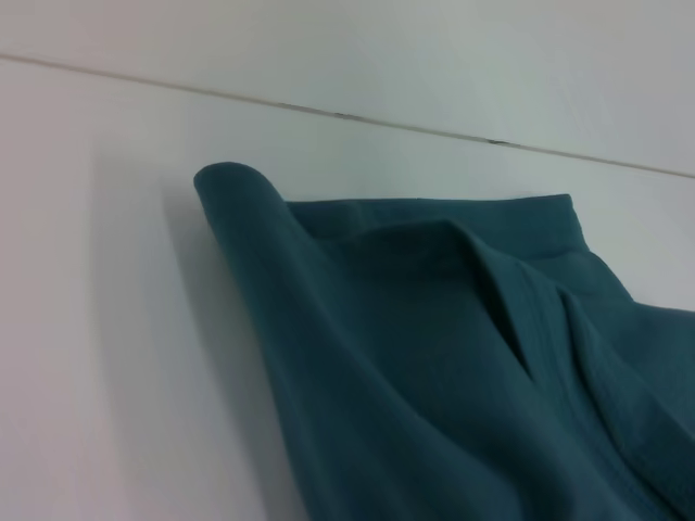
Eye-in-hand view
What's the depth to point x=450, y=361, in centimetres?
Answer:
The distance from the camera to point x=450, y=361 is 27.3 cm.
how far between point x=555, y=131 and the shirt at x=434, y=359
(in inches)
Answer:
Point x=555, y=131 and the shirt at x=434, y=359 sit about 9.2 in from each other.
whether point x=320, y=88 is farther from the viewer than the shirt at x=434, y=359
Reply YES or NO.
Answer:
YES.
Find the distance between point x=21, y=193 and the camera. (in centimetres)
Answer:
From where the picture was taken, point x=21, y=193 is about 22.7 cm away.
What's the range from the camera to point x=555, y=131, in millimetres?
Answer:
Measured from the camera, point x=555, y=131 is 440 mm away.
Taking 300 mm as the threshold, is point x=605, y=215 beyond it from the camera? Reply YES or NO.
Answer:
YES.
